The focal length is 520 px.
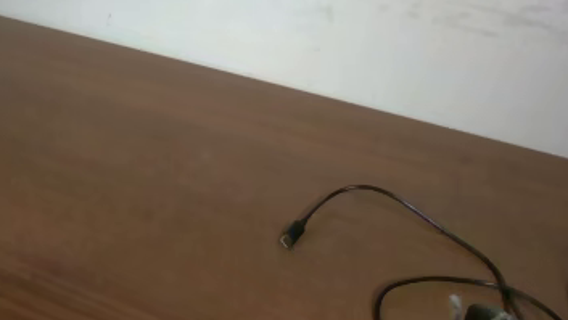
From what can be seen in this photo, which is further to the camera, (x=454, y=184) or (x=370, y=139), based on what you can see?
(x=370, y=139)

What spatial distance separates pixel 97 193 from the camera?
38.7cm

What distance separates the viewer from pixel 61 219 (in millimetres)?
354

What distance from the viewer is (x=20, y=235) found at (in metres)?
0.332

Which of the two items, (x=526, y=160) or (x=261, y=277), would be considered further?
(x=526, y=160)

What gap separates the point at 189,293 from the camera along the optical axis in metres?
0.326

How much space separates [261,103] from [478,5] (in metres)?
0.246

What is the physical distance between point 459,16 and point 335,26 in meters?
0.128

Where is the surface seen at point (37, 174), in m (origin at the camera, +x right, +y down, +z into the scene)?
(-0.193, 0.012, 0.389)

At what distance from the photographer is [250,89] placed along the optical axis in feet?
2.004

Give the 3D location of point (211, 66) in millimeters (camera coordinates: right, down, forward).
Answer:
(-92, -117, 647)

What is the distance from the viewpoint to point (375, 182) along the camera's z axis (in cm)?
48.8

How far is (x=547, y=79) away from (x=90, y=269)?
1.644ft

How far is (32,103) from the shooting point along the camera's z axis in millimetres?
479

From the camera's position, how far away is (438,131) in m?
0.615

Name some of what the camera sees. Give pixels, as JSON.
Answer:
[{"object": "cable", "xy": [409, 208]}]

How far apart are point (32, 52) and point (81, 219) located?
319 mm

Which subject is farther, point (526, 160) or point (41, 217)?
point (526, 160)
